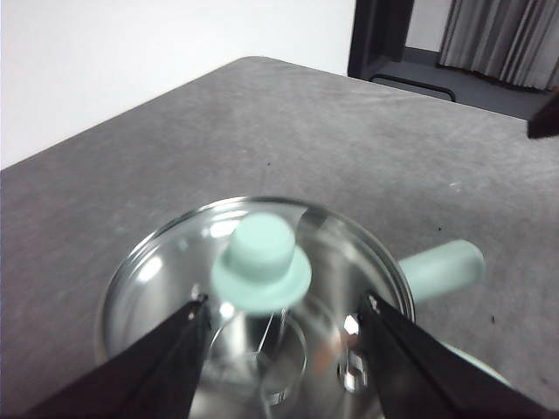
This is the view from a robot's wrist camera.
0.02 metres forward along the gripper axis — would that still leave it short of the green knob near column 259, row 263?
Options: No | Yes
Yes
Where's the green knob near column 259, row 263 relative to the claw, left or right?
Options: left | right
left
